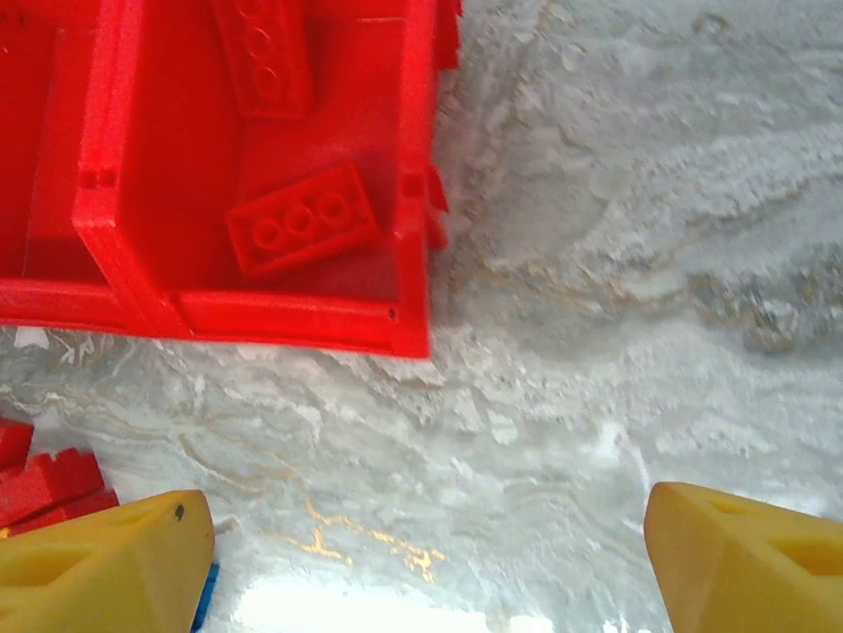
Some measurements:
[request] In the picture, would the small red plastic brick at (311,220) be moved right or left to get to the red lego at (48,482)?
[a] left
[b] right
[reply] a
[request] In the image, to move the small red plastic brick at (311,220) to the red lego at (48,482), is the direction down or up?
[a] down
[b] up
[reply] a
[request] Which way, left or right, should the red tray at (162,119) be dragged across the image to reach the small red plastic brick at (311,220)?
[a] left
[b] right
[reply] b
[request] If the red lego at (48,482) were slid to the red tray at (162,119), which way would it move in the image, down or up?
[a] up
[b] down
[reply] a
